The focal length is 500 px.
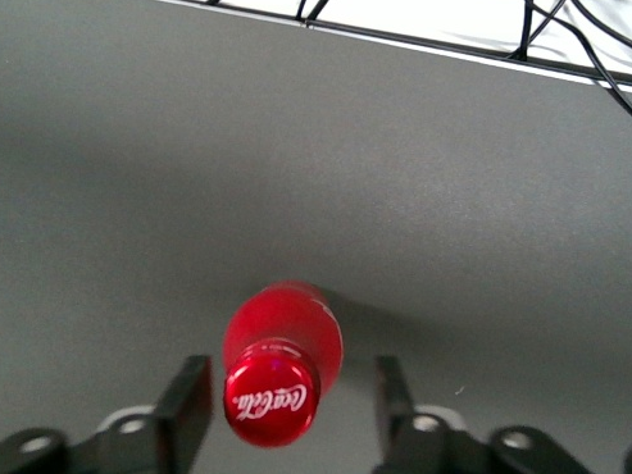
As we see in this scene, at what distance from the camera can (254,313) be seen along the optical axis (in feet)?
0.607

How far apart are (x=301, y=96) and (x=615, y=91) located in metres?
0.218

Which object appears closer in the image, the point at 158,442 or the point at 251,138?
the point at 158,442

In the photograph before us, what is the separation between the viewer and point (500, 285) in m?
0.328

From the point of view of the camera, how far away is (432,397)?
0.322 m

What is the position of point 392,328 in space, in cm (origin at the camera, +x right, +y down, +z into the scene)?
(5.0, 5.9, 32.4)

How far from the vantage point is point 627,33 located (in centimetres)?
34.2

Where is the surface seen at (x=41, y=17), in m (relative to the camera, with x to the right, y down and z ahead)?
(-0.189, -0.151, 0.329)

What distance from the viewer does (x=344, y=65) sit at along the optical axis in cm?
33.4

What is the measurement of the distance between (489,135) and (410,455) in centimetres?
28.2

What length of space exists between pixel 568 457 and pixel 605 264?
280 millimetres

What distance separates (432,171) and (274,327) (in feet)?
0.666

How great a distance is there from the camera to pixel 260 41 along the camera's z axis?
0.333 m

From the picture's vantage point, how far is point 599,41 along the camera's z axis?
13.44 inches

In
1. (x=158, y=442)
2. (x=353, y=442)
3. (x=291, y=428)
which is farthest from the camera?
(x=353, y=442)

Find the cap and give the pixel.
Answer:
(271,395)

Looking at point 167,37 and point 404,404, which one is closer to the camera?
point 404,404

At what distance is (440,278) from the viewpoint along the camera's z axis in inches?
12.89
